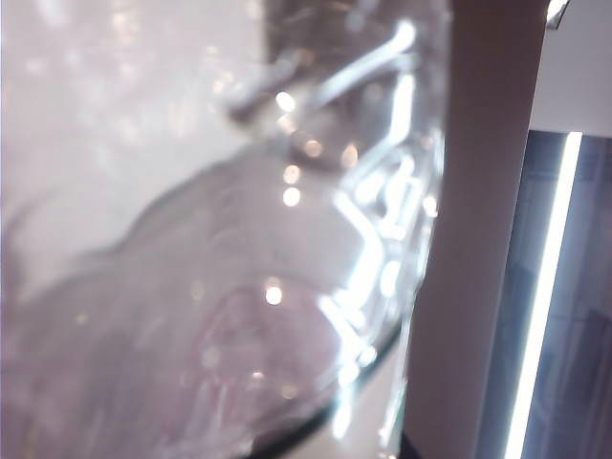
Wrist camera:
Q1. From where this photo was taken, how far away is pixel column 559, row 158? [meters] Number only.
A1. 2.55

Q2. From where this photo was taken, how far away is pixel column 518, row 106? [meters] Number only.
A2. 0.43

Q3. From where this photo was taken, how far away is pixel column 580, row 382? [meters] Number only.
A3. 2.80

